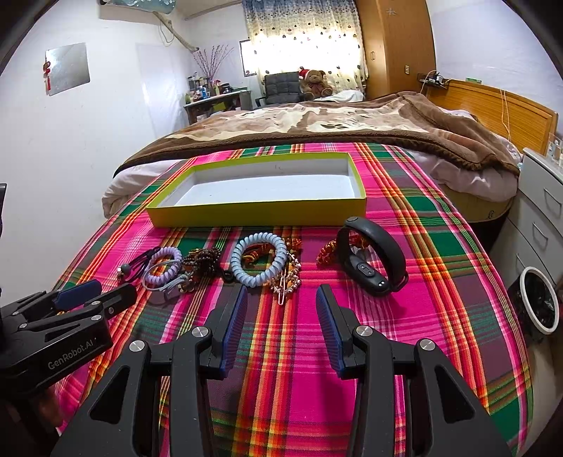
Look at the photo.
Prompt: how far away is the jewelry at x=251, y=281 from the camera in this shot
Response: Around 173 mm.

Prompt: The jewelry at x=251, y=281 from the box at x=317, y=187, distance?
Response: I'd say 178 mm.

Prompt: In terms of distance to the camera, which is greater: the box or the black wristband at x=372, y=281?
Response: That's the box.

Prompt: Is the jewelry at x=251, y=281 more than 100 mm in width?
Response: No.

